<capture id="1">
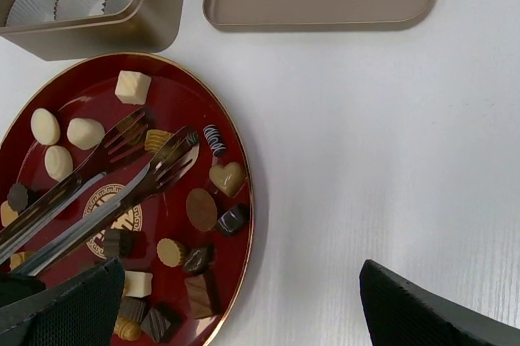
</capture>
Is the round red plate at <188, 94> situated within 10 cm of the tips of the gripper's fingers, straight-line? no
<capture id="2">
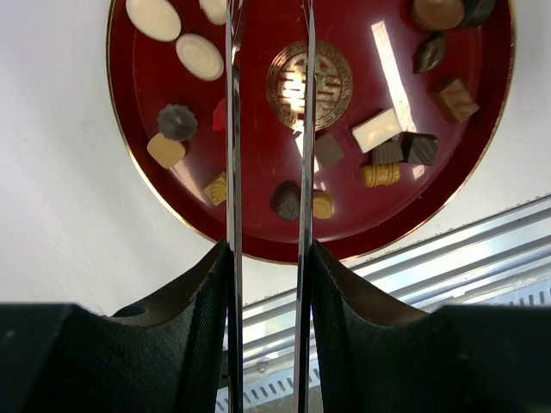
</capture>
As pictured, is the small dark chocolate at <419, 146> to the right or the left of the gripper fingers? right
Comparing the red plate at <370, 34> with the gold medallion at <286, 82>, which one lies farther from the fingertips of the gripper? the red plate
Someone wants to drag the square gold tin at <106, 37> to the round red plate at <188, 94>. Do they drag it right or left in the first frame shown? right
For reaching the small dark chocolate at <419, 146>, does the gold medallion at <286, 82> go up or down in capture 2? down
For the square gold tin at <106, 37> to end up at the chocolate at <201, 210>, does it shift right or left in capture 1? right
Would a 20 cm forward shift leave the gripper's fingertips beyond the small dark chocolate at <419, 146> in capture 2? yes
